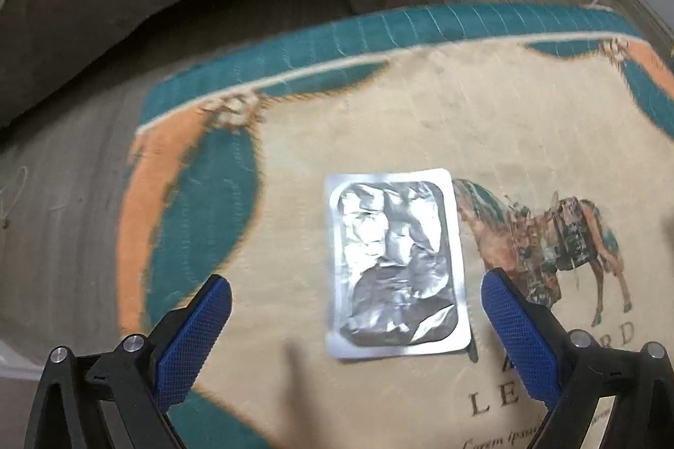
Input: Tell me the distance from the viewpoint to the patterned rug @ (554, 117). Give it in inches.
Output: 7.0 inches.
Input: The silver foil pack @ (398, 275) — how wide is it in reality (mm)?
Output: 65 millimeters.
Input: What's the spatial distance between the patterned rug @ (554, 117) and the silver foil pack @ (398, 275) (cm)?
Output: 14.9 centimeters.
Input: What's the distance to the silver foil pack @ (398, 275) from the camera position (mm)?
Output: 143 millimeters.
